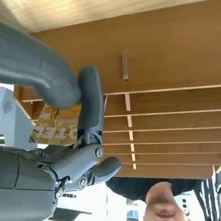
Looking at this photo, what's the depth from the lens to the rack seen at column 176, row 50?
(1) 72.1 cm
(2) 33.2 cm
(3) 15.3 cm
3
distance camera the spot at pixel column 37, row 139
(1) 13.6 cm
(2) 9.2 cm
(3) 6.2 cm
1
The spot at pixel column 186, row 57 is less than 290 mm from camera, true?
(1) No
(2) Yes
2
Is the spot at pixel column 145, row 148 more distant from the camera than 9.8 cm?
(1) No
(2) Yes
2
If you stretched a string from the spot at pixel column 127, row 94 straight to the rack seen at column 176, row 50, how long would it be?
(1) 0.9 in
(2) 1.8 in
2
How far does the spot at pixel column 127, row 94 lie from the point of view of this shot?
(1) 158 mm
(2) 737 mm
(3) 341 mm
1
